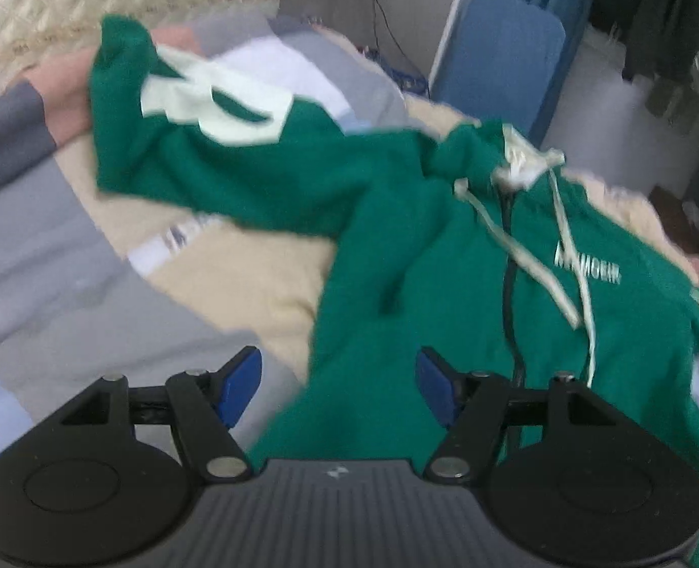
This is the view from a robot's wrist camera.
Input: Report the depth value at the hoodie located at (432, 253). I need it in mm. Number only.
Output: 392
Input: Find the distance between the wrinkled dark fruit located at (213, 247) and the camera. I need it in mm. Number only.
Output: Not in frame.
